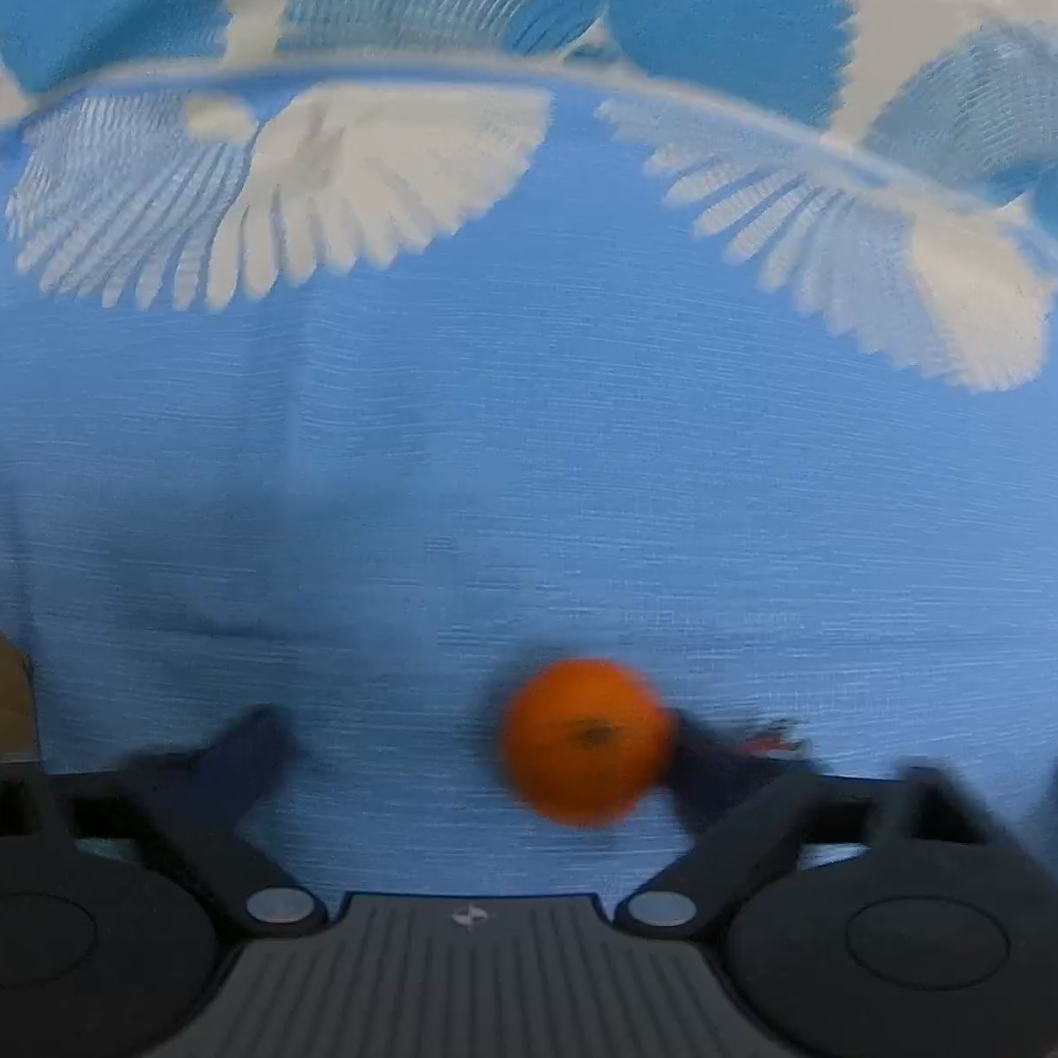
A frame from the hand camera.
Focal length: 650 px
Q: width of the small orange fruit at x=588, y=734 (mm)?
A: about 38 mm
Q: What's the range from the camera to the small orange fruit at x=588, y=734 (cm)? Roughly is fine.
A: about 13 cm
